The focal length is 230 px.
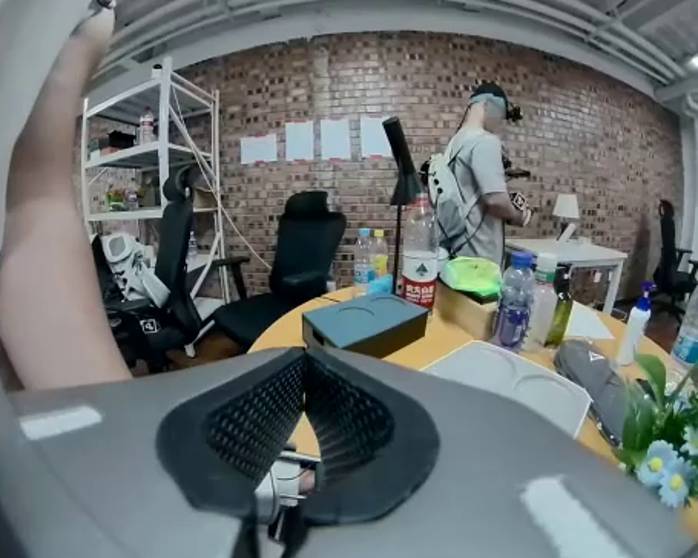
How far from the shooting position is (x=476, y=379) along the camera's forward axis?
291 millimetres

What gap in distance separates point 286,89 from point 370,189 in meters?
0.995

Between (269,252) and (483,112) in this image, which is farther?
(269,252)

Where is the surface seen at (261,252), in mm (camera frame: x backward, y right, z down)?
(-1749, -696, -203)

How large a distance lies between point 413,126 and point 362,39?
78.8 cm

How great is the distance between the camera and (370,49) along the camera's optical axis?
1193mm

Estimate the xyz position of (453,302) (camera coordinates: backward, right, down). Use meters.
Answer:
(-0.590, 0.266, 0.065)

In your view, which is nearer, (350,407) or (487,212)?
(350,407)

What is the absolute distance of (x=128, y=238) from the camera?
0.752 metres

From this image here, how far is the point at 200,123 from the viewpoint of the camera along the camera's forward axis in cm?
133.8

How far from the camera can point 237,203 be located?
160.5 cm

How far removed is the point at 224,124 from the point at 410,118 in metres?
1.435

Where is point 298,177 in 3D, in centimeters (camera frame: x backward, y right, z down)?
(-153.7, -35.7, -74.0)

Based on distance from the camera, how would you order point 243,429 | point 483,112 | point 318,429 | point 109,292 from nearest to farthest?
point 243,429
point 318,429
point 109,292
point 483,112

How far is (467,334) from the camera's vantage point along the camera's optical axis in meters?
0.543

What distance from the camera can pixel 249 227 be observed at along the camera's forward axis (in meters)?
1.677

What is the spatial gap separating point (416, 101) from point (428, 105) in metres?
0.092

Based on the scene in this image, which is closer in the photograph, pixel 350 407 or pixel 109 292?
pixel 350 407

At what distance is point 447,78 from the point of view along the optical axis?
49.98 inches

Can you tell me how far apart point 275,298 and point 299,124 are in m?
1.242

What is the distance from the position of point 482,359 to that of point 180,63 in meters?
2.704

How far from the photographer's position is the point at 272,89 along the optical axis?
1.291 m

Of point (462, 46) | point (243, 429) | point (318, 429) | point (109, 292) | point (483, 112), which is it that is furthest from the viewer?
point (462, 46)
